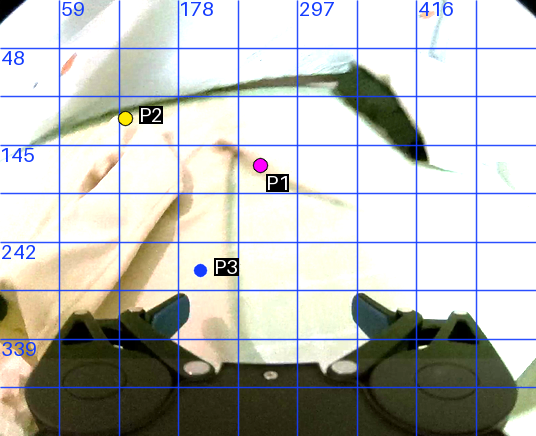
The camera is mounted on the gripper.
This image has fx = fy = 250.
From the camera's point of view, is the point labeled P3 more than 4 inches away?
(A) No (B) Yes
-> (B)
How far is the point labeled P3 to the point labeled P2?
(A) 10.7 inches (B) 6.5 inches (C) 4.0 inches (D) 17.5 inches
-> (D)
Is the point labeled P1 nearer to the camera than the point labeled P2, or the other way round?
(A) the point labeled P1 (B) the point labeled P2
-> (A)
